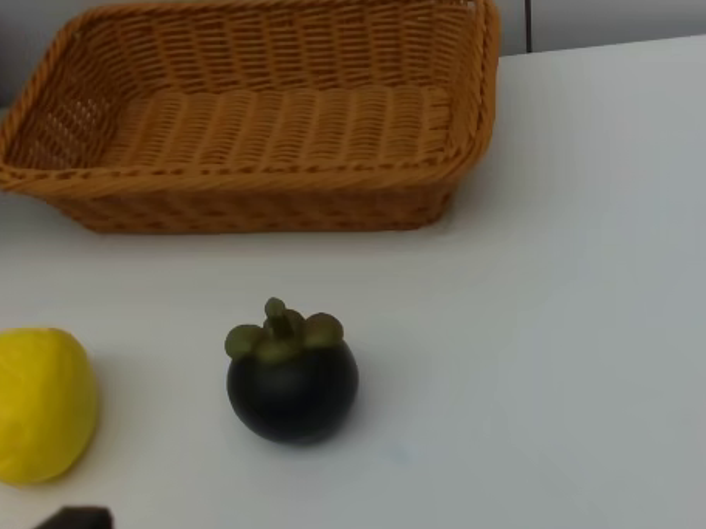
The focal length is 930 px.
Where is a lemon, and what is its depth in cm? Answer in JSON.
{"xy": [23, 402], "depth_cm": 42.3}
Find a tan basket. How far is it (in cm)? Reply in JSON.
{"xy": [305, 113], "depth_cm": 65.1}
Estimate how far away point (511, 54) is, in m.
0.698
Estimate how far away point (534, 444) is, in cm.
44.5
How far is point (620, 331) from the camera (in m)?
0.486
